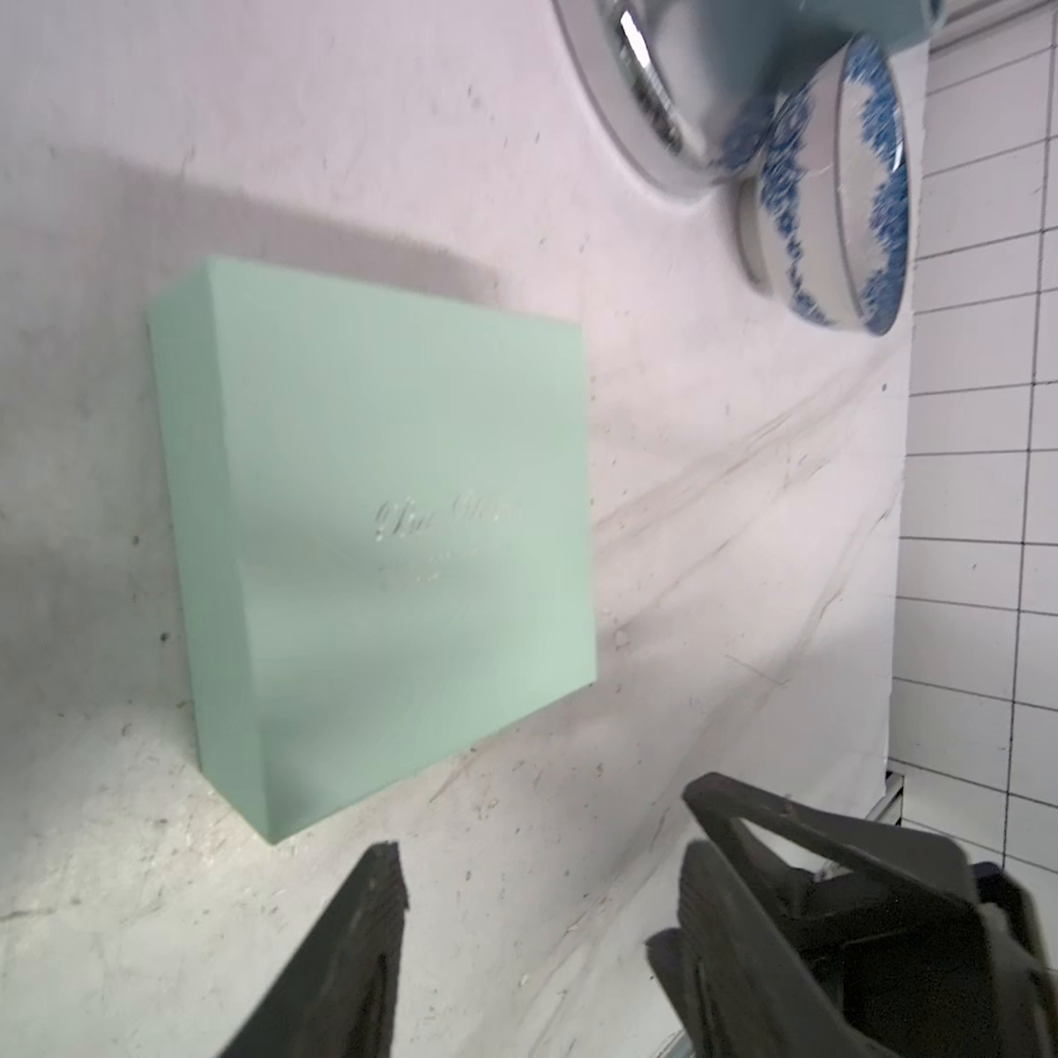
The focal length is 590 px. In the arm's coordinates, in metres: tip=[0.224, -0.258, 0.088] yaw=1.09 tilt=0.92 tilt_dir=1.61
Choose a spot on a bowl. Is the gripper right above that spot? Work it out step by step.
Bowl: at (824, 204)
Spot straight below the gripper: (389, 796)
Offset right in the image: about 0.201 m
Offset up in the image: about 0.162 m
Image right, in the arm's axes = (cos(yaw), sin(yaw)) = (cos(1.09), sin(1.09)) = (0.462, 0.887)
Image up, in the arm's axes = (-sin(yaw), cos(yaw)) = (-0.887, 0.462)
Move = offset right * image right + offset up * image up = 0.201 * (0.462, 0.887) + 0.162 * (-0.887, 0.462) = (-0.051, 0.253) m
Target = tip + move = (0.224, -0.258) + (-0.051, 0.253) = (0.173, -0.005) m
Distance to move = sqrt((-0.051)^2 + 0.253^2) = 0.258 m
Lined up (within 0.02 m)? 0.258 >= 0.02, so no
